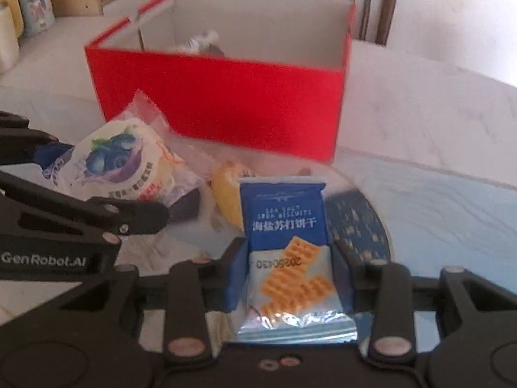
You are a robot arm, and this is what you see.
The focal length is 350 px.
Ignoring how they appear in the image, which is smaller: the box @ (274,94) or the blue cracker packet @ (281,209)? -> the blue cracker packet
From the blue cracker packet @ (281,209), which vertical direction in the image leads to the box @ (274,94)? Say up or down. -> up
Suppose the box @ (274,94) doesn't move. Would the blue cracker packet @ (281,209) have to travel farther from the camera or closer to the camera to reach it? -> farther
